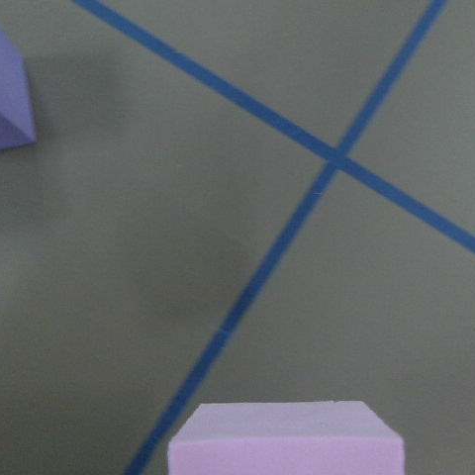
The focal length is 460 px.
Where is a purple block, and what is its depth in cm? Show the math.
Location: (272, 437)
Edge pixels: (173, 438), (400, 438)
Apparent span = 400 - 173 = 227 px
True span ≈ 6.2 cm
Depth = focal length × true span / apparent span = 460 × 6.2 / 227 = 12.6 cm
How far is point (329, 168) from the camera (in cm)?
31.1
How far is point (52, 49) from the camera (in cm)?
30.7
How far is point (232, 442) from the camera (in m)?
0.12
